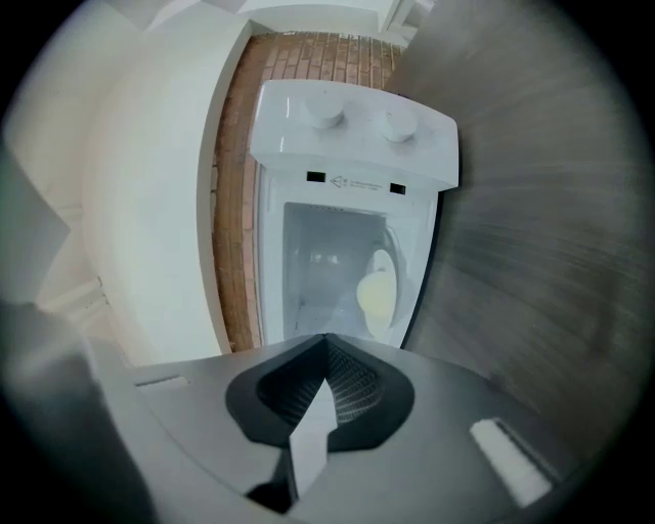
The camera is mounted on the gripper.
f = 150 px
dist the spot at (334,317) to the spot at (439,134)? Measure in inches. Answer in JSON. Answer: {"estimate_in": 19.6}
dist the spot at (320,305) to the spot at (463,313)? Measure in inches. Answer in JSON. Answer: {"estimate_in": 16.3}
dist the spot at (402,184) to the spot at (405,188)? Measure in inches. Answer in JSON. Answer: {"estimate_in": 0.3}
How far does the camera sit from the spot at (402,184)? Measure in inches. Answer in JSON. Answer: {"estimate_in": 6.7}
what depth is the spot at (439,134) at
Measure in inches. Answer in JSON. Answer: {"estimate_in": 5.0}
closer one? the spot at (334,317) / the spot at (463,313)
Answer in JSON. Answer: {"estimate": "spot at (463,313)"}
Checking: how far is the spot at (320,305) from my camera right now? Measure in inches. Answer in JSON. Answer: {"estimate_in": 19.9}
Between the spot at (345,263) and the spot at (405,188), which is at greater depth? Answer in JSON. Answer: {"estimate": "spot at (345,263)"}
